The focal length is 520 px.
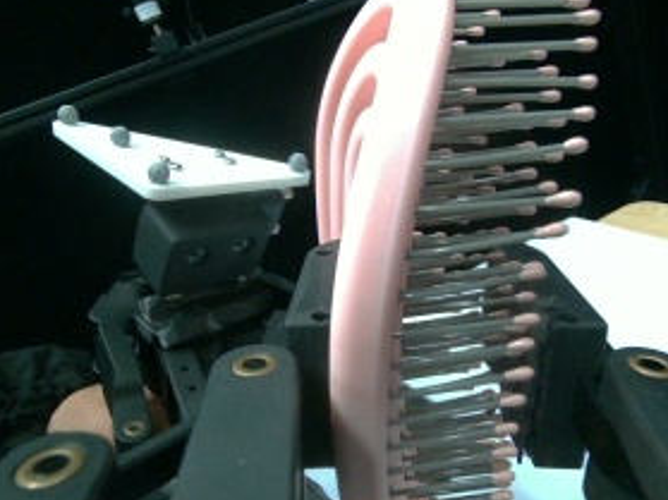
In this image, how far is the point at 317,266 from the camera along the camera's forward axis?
0.321 ft

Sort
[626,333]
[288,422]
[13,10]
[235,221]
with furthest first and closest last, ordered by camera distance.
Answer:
1. [13,10]
2. [626,333]
3. [235,221]
4. [288,422]

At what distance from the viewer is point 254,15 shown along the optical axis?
1054 mm

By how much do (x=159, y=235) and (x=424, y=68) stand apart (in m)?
0.146

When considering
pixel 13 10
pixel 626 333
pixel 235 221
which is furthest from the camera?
pixel 13 10

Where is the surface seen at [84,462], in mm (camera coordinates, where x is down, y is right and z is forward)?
(23, -27, 59)

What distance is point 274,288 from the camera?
0.734ft

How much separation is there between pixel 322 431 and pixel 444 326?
0.079 feet

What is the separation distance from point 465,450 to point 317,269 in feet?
0.132

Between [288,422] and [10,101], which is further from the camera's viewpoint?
[10,101]

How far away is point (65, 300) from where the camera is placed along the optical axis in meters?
1.073

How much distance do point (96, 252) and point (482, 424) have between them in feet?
3.629

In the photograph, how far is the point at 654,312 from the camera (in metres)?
0.385

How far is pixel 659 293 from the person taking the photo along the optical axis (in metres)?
0.402

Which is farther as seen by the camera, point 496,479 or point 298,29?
point 298,29

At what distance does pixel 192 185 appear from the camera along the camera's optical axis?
0.186m

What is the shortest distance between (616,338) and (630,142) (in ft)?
3.993

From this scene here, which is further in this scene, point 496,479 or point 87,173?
point 87,173

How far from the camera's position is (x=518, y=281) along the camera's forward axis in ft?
0.260

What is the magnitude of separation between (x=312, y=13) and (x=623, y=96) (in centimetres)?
83.0

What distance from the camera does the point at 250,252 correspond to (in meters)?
0.216

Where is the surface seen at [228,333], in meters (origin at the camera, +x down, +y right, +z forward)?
(0.033, -0.041, 0.208)

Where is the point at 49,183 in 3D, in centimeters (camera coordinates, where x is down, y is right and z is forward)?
(-12.6, -53.4, 101.6)
